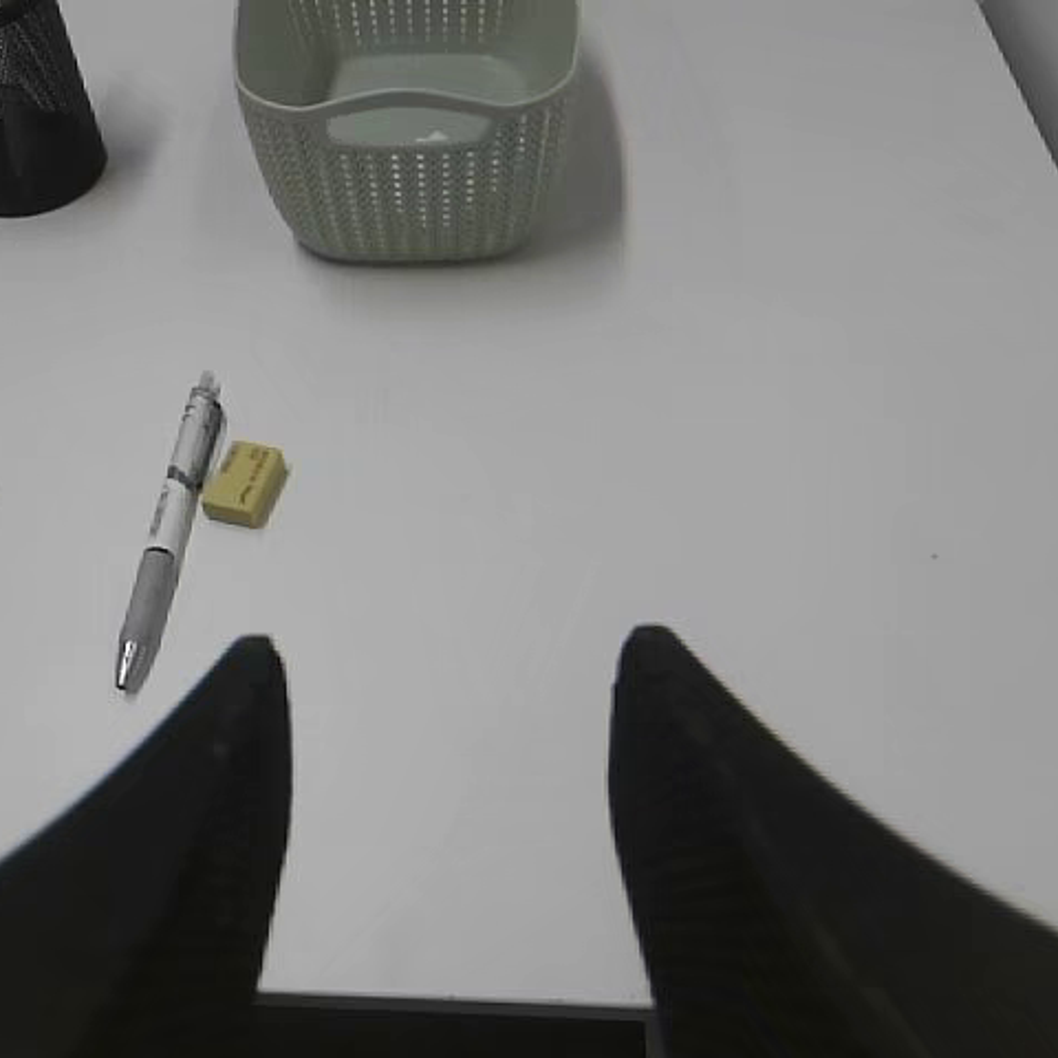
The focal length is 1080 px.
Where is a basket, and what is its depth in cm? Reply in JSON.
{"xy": [404, 186], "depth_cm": 45.1}
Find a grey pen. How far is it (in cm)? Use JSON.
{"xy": [203, 419], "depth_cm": 43.1}
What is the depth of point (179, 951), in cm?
7.7
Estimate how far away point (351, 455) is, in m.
0.43
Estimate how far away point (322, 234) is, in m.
0.48
